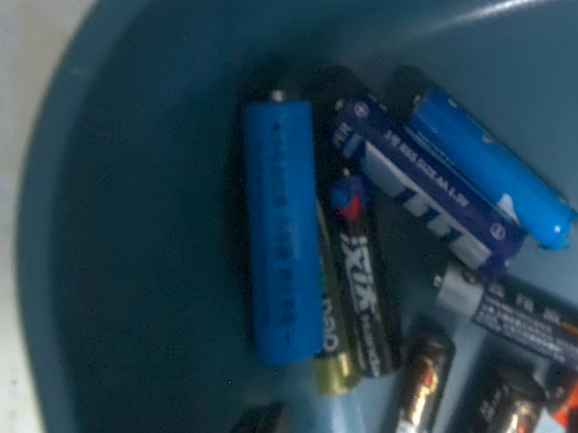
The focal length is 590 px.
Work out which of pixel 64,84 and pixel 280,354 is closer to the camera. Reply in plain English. That would be pixel 64,84.
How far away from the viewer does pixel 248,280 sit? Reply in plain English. Depth: 132 millimeters.
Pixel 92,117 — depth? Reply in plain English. Maybe 89 millimeters.
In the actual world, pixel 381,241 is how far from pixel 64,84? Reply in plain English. They're about 77 millimeters apart.
